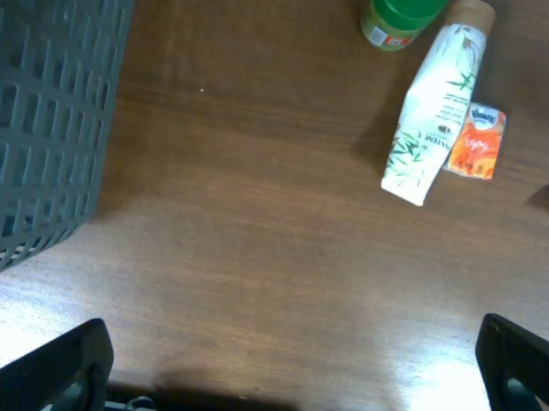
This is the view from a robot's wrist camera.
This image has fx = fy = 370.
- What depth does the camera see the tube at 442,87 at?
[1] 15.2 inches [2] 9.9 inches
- [1]
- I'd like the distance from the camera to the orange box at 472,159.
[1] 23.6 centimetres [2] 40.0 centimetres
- [2]
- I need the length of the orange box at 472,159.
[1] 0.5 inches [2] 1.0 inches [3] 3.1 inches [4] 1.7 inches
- [3]
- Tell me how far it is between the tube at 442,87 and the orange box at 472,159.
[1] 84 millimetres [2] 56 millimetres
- [1]
